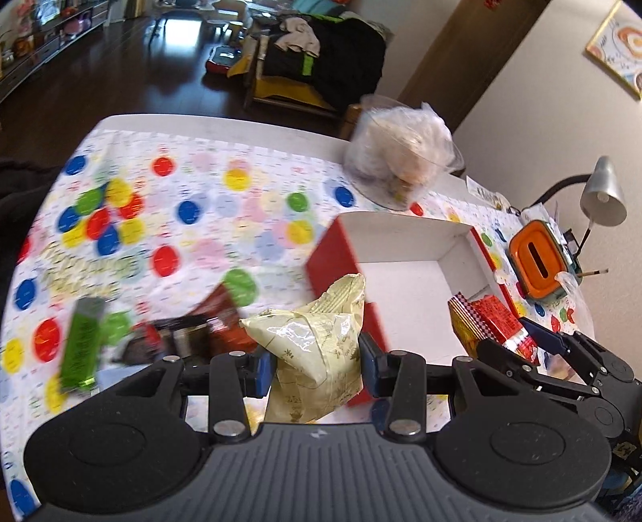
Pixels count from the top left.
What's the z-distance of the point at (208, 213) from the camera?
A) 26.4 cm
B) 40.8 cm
B

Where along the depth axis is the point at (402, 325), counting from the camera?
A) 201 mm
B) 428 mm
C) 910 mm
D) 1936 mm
B

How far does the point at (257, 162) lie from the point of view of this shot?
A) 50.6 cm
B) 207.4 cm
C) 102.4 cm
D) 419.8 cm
A

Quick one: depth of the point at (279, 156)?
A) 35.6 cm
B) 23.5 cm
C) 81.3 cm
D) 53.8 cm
D

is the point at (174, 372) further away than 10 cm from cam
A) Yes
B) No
B

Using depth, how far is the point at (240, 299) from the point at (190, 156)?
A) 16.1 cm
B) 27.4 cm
B

